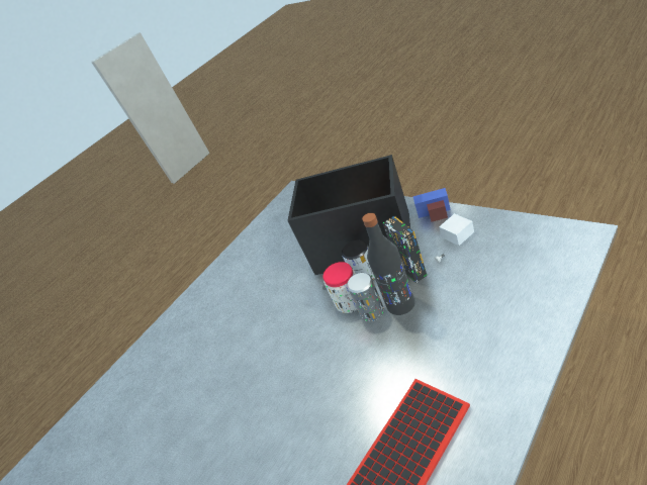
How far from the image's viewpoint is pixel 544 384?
0.968 meters

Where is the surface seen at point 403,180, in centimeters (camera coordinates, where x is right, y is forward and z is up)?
(45.4, 270.6, 35.1)

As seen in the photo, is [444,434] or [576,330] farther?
[576,330]

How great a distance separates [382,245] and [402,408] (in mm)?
358

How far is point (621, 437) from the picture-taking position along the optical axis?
4.592ft

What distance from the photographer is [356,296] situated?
1.179m

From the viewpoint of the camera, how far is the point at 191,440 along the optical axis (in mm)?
1161

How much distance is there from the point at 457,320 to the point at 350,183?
20.75 inches

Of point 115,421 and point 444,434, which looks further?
point 115,421

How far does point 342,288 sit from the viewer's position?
4.005 ft

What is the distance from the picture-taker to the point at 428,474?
35.61 inches

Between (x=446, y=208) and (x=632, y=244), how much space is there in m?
0.945

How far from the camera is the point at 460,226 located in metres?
1.323

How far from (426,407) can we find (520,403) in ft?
0.607

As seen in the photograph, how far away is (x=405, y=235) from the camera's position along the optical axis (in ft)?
3.891

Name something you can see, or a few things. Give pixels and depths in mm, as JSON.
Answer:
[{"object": "jar", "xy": [339, 286], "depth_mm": 1219}, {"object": "box", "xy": [406, 248], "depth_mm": 1206}, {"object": "can", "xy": [357, 257], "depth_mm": 1277}]

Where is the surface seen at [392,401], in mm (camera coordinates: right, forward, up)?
(152, 1054, -351)

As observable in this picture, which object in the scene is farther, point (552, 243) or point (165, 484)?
point (552, 243)
